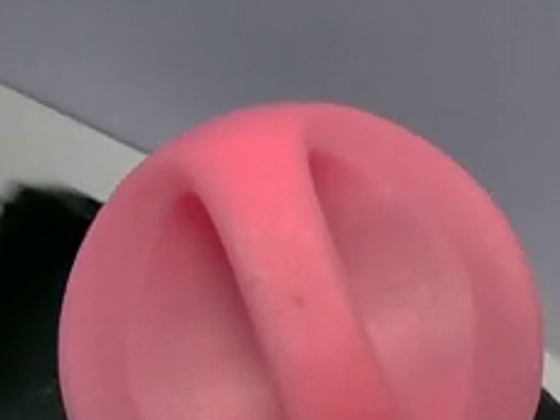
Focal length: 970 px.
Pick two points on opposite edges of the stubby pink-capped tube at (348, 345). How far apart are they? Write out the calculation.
Actual size: about 4.9 cm
Edge pixels: (60, 345), (541, 345)
Size in pixels = 541 - 60 = 481 px
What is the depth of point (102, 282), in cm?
9.7
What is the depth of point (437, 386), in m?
0.088
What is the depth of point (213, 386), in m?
0.090
